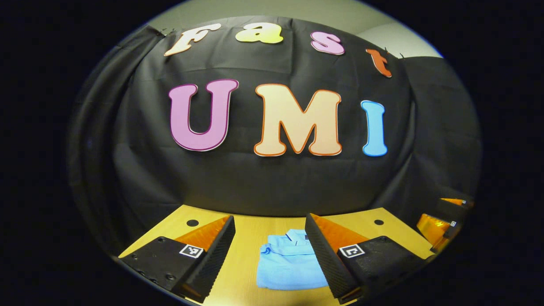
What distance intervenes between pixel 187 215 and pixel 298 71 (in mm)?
838

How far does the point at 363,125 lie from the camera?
0.49 metres

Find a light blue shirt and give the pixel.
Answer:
(286, 266)

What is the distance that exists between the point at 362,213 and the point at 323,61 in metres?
0.84

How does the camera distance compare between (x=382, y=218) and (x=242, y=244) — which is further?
(x=382, y=218)

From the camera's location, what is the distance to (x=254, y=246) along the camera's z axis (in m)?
0.37

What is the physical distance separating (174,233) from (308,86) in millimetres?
818

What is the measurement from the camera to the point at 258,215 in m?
0.56

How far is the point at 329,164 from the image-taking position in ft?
1.69

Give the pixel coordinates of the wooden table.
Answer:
(241, 269)

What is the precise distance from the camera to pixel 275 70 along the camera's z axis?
1.530 ft

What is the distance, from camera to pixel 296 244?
14.54 inches

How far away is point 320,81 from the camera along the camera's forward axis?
0.48 m

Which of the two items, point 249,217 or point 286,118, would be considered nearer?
point 286,118

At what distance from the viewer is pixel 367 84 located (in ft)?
1.57

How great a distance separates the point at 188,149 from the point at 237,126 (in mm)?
227

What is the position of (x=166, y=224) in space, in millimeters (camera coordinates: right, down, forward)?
(-433, 326, 385)

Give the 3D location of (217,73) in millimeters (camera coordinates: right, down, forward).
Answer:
(-213, -356, 446)
